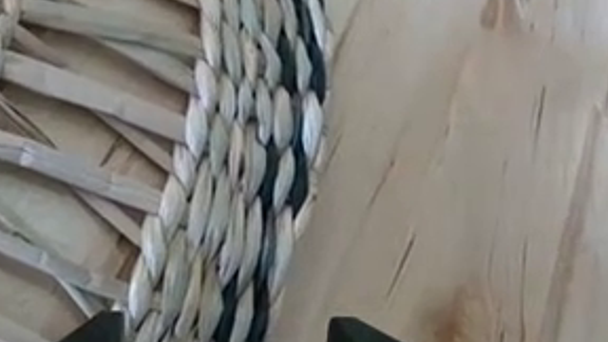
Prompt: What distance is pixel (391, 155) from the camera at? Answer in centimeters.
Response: 16.2

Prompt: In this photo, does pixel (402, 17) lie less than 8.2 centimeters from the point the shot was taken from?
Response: No

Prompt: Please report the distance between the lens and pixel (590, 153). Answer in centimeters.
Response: 20.5

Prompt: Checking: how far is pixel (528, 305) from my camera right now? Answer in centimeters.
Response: 17.3

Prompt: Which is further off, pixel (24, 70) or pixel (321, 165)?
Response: pixel (321, 165)

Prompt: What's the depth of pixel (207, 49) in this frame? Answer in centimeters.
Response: 13.7

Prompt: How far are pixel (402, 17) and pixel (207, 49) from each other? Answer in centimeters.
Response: 6.1

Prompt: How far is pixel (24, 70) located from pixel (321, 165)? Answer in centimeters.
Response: 6.5

